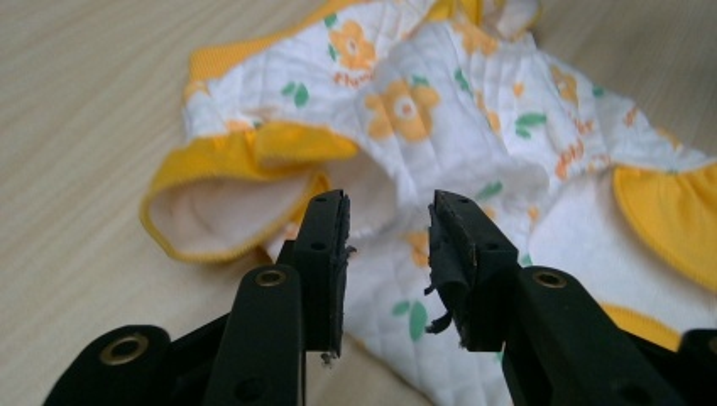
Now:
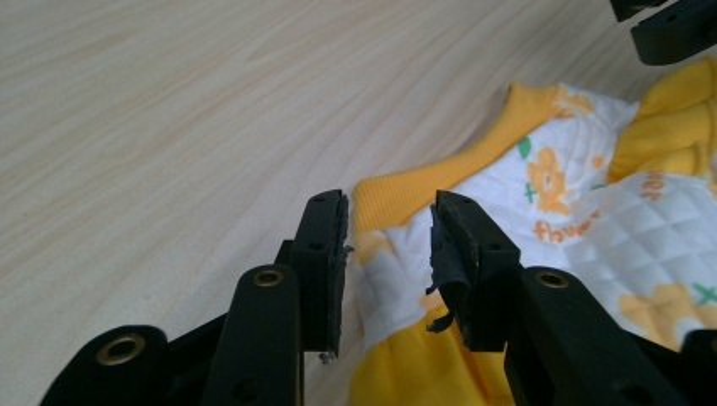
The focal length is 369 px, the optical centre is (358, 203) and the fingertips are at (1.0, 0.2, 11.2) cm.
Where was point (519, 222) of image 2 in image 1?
[320, 72]
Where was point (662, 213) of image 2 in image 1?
[424, 59]
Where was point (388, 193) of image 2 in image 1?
[213, 57]
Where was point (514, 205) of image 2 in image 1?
[318, 61]
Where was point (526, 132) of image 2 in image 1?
[335, 9]
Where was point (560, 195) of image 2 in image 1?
[369, 60]
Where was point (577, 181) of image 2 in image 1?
[386, 51]
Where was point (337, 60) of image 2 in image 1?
out of view
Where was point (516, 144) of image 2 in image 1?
[323, 17]
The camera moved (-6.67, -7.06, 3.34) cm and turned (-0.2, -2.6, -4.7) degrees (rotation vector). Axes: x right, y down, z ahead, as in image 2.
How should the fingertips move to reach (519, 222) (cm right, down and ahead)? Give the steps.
Same point in image 1: (320, 72)
Lens distortion: small
Without the rotation = (320, 72) rotated by (0.2, 2.6, 4.7) degrees = (348, 69)
Disparity in x = 348 - 519 = -171 px
Pixels from centre = 348 - 358 = -10 px
Depth = (focal length * move right - pixels from centre * move ahead) / disparity = (369 * (-6.67) - (-10) * 3.34) / (-171) = (-2461.23 - (-33.4)) / (-171) = -2427.83 / (-171) = 14.2 cm
Right of the camera = (x - centre x) * depth / focal length = (519 - 358) * 14.2 / 369 = 6.2 cm
Down from the camera = (y - centre y) * depth / focal length = (222 - 203) * 14.2 / 369 = 0.7 cm
Offset = (right, down, depth) - fingertips = (6.2, 0.7, 14.2) - (1.0, 0.2, 11.2) = (5.2, 0.5, 3.0) cm
Would the fingertips close on that exact spot? no
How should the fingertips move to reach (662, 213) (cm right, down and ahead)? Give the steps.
Same point in image 1: (424, 59)
Lens distortion: small
Without the rotation = (424, 59) rotated by (0.2, 2.6, 4.7) degrees = (453, 63)
Disparity in x = 453 - 662 = -209 px
Pixels from centre = 453 - 358 = 95 px
Depth = (focal length * move right - pixels from centre * move ahead) / disparity = (369 * (-6.67) - 95 * 3.34) / (-209) = (-2461.23 - 317.3) / (-209) = -2778.53 / (-209) = 13.3 cm
Right of the camera = (x - centre x) * depth / focal length = (662 - 358) * 13.3 / 369 = 11.0 cm
Down from the camera = (y - centre y) * depth / focal length = (213 - 203) * 13.3 / 369 = 0.4 cm
Offset = (right, down, depth) - fingertips = (11.0, 0.4, 13.3) - (1.0, 0.2, 11.2) = (10.0, 0.2, 2.1) cm
Would the fingertips close on that exact spot? no
